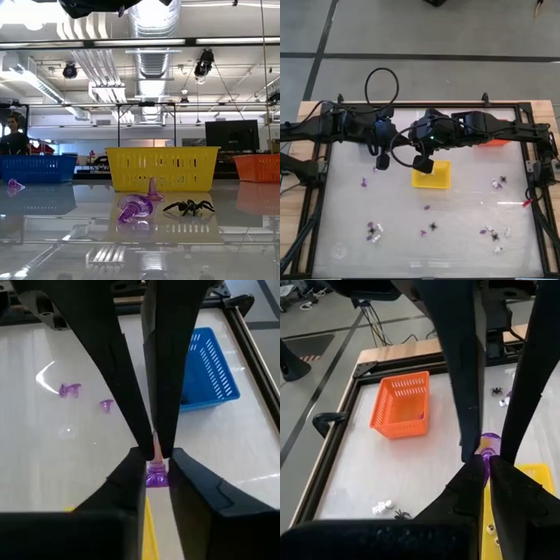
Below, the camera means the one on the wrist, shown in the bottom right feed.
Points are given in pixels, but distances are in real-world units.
Input: What is the distance between the point at (525,485) and the point at (359,311), measured point to point? Roughly is fine.
Output: The distance is about 149 inches.
Input: What is the distance between the point at (423,491) and the point at (536,495), measured point to point? Roughly is fine.
Output: The distance is about 16 inches.
Input: What is the distance between the point at (501,332) and the point at (387,443), measured point to point? Roughly is fine.
Output: The distance is about 14 inches.
Input: Report the depth value at the point at (423,491). Roughly is fine.
Output: The point at (423,491) sits about 17 inches away.
